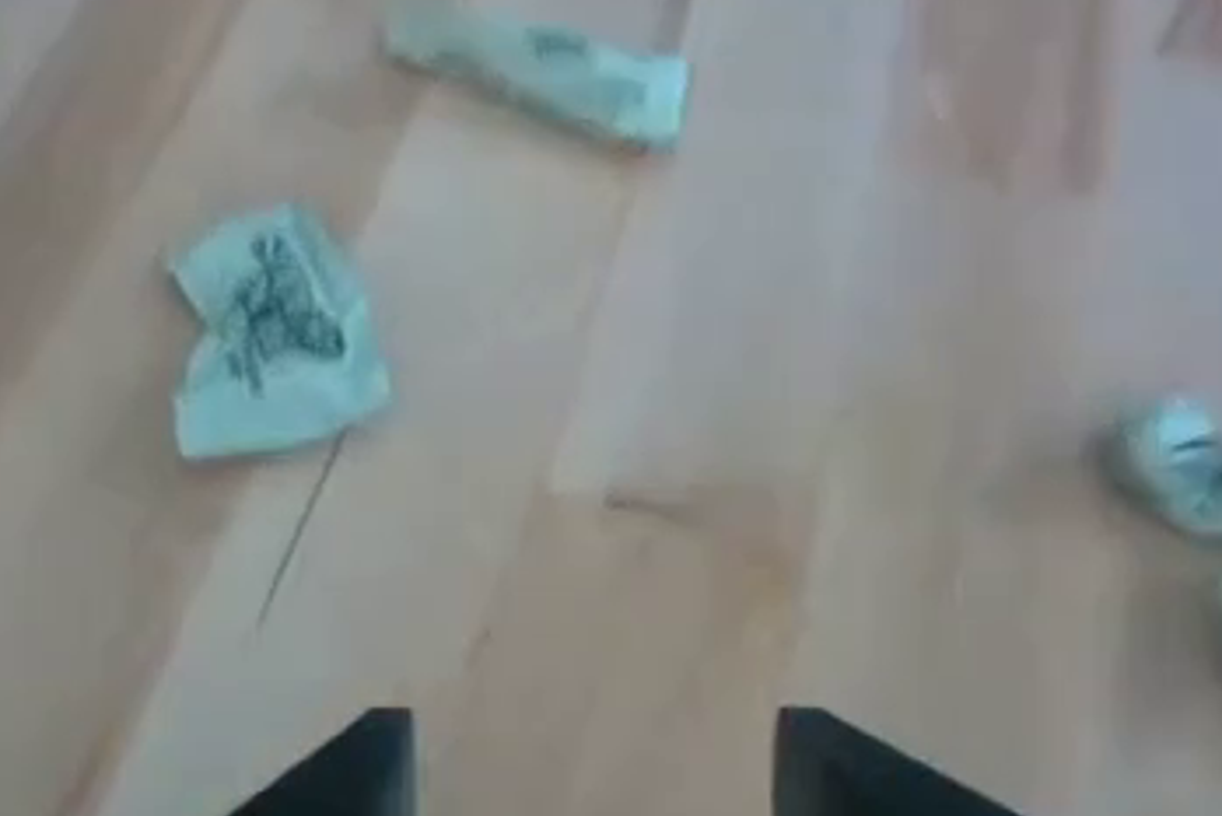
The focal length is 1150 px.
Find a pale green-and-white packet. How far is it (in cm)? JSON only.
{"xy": [288, 383], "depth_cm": 17.9}
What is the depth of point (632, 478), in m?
0.185
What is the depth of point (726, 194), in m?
0.216
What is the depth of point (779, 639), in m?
0.172
